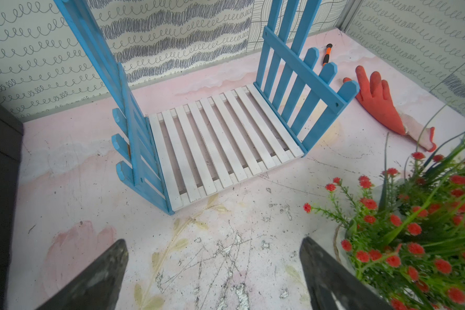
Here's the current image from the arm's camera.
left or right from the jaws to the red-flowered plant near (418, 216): right
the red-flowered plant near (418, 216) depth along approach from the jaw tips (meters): 0.054
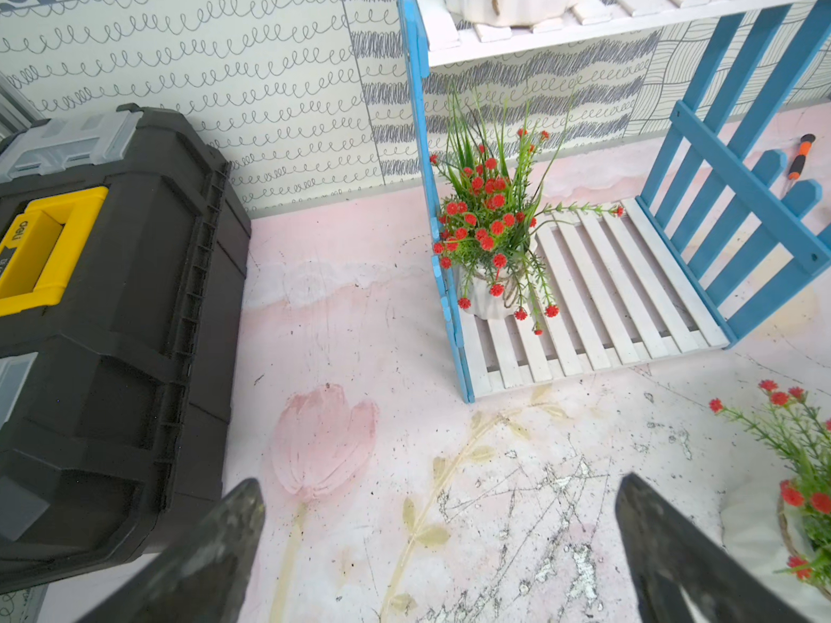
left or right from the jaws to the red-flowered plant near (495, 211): right
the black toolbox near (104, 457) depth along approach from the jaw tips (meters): 0.095
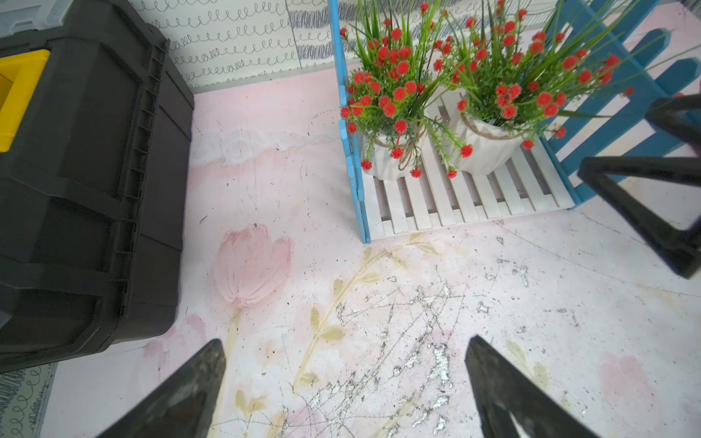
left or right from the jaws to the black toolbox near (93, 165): left
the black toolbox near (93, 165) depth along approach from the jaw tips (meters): 0.170
